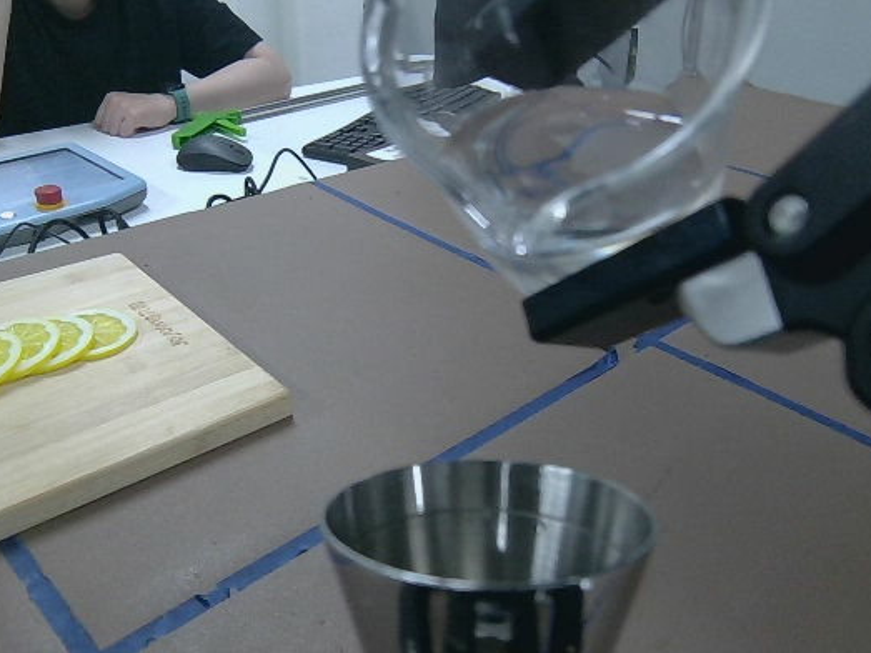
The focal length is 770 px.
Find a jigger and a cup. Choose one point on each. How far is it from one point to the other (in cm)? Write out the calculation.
Jigger: pixel (455, 602), depth ≈ 9.1 cm
Cup: pixel (618, 64), depth ≈ 12.1 cm
Gap across the image ≈ 7.9 cm
Depth gap = 12.1 - 9.1 = 3.0 cm
Straight-line distance = √(gap across the image² + depth gap²) = √(7.9² + 3.0²) = 8.5 cm
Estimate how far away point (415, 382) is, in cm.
48.4
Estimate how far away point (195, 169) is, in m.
1.091
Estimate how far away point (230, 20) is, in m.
1.373
